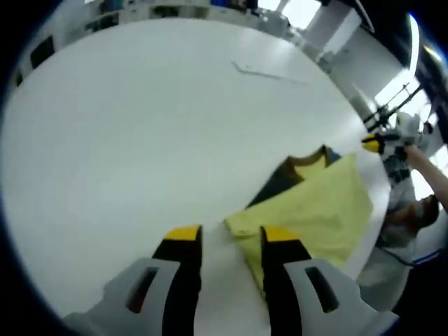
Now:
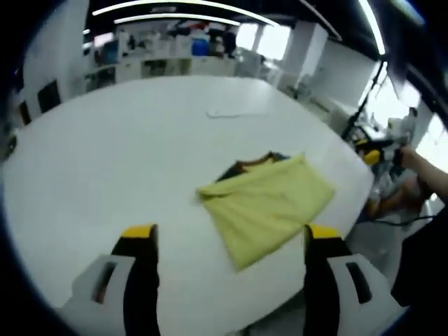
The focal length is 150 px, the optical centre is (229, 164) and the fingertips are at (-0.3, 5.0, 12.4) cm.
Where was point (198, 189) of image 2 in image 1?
[230, 226]
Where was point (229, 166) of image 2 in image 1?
[278, 163]
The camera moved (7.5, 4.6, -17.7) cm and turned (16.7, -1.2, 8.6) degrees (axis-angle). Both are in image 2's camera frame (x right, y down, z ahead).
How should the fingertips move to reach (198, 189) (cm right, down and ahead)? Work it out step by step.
In image 1: (230, 226)
Lens distortion: small
Without the rotation = (230, 226) rotated by (-16.7, 1.2, -8.6) degrees = (248, 285)
Disparity in y = 285 - 189 = 96 px
Pixels from centre = 285 - 164 = 121 px
Depth = (focal length * move down - pixels from centre * move ahead) / disparity = (150 * 4.6 - 121 * (-17.7)) / 96 = (690 - (-2141.7)) / 96 = 2831.7 / 96 = 29.5 cm
Right of the camera: about -6.3 cm
Down from the camera: about 5.0 cm
Offset = (right, down, depth) - fingertips = (-6.3, 5.0, 29.5) - (-0.3, 5.0, 12.4) = (-6.0, 0.0, 17.1) cm
Would closing now pinch that exact spot? no
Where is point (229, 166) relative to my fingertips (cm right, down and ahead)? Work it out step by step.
In image 1: (278, 163)
Lens distortion: small
Without the rotation = (278, 163) rotated by (-16.7, 1.2, -8.6) degrees = (286, 200)
Disparity in x = 286 - 229 = 57 px
Pixels from centre = 286 - 229 = 57 px
Depth = (focal length * move right - pixels from centre * move ahead) / disparity = (150 * 7.5 - 57 * (-17.7)) / 57 = (1125 - (-1008.9)) / 57 = 2133.9 / 57 = 37.4 cm
Right of the camera = (x - centre x) * depth / focal length = (229 - 229) * 37.4 / 150 = 0.0 cm
Down from the camera = (y - centre y) * depth / focal length = (166 - 164) * 37.4 / 150 = 0.5 cm
Offset = (right, down, depth) - fingertips = (0.0, 0.5, 37.4) - (-0.3, 5.0, 12.4) = (0.3, -4.5, 25.0) cm
Would closing now pinch that exact spot? no
